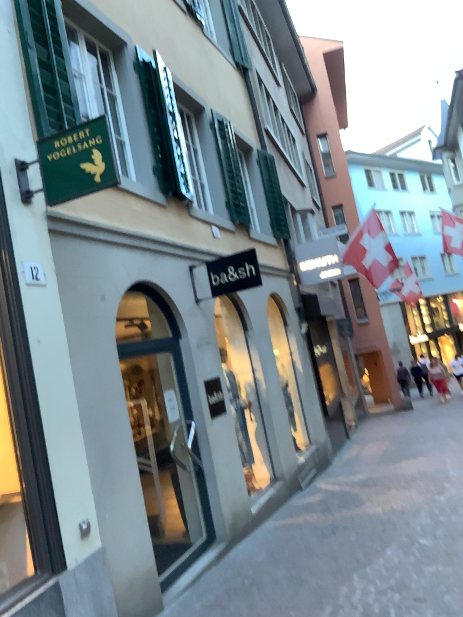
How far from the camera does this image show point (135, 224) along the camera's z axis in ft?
15.5

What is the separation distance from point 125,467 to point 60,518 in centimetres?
82

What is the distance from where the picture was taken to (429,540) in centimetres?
426

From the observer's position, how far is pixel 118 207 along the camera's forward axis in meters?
4.75

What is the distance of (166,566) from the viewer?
4395 mm

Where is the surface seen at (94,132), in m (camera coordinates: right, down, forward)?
(-0.89, -1.10, 3.39)

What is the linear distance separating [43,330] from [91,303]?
656mm

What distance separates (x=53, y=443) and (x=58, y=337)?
2.27ft

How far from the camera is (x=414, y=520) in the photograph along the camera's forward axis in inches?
186

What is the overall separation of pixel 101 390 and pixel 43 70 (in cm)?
248

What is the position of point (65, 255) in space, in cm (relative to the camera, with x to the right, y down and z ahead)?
(-120, -34, 378)

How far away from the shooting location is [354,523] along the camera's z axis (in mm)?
4945

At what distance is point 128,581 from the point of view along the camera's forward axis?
363 cm

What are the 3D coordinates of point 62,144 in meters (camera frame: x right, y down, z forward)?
(-1.10, -1.03, 3.42)

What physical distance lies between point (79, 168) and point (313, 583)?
3.36 meters

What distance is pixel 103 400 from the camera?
383 centimetres

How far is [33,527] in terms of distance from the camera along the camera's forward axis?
3.05 meters
